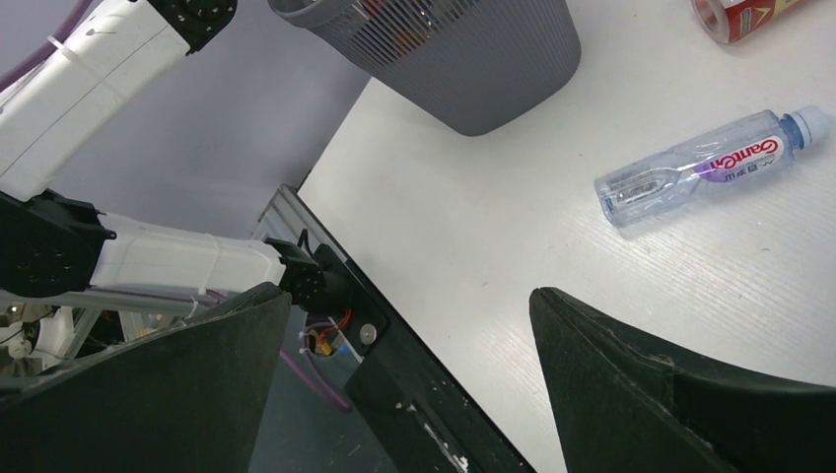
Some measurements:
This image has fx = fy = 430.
<question>Need the left-right offset of the bottle at column 747, row 150 wrt the fingertips. (in m) Format: JSON Count right as positive.</question>
<answer>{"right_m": 0.28}</answer>
<question>Where along the depth axis is the bottle at column 747, row 150, counting from the camera, in m? Format: JSON</question>
<answer>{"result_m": 0.35}</answer>
